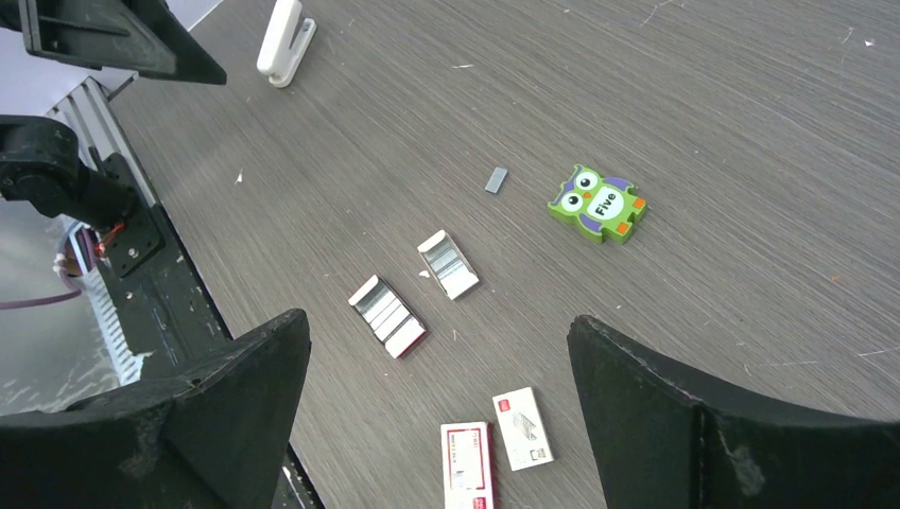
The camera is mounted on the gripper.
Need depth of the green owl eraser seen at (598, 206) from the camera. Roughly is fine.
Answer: about 0.38 m
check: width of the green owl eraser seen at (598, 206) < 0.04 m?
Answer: no
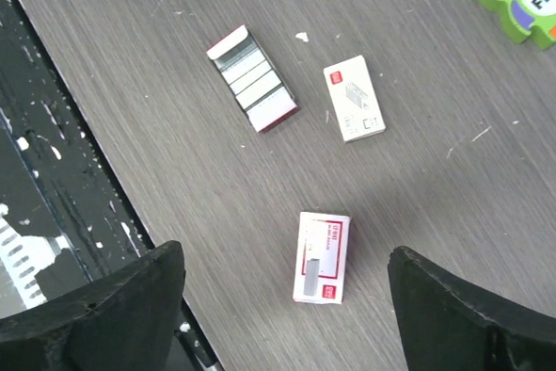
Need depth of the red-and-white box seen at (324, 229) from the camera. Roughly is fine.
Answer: about 0.30 m
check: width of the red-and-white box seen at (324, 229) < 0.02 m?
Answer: no
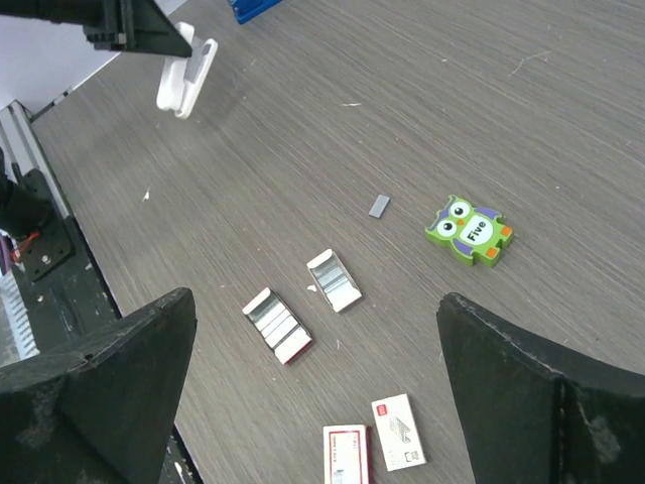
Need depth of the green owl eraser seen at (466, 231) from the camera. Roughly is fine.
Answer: about 0.41 m
